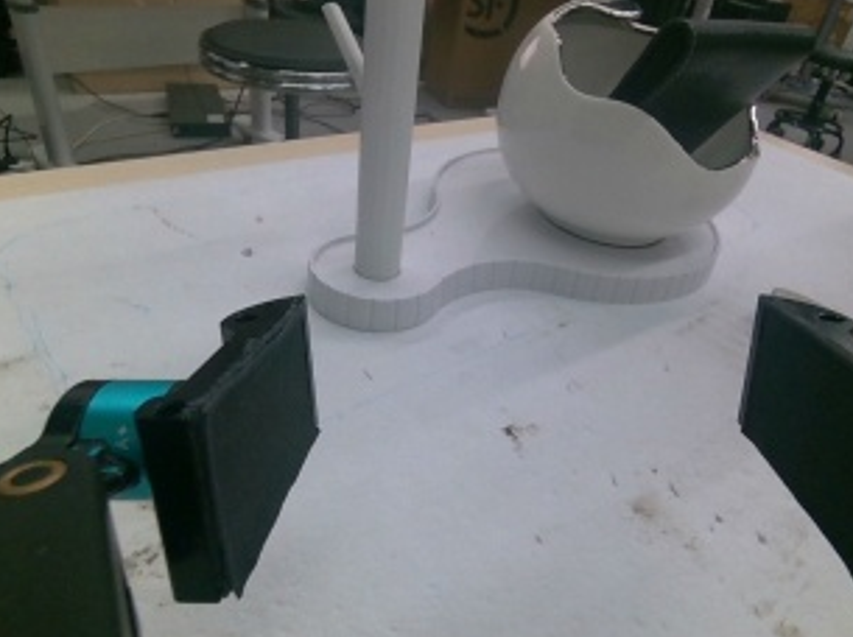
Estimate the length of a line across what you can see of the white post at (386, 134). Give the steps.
Physical size: about 1.8 cm
Edge pixels: (362, 133), (409, 136)
Apparent size = sqrt((409 - 362)^2 + (136 - 133)^2) = 47 px
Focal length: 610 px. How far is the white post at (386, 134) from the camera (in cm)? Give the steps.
Depth = focal length * physical size / apparent size = 610 * 1.8 / 47 = 23.4 cm
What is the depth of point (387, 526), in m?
0.18
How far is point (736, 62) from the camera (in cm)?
25.7
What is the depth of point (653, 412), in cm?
23.7
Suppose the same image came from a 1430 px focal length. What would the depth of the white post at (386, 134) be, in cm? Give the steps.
Depth = focal length * physical size / apparent size = 1430 * 1.8 / 47 = 54.8 cm
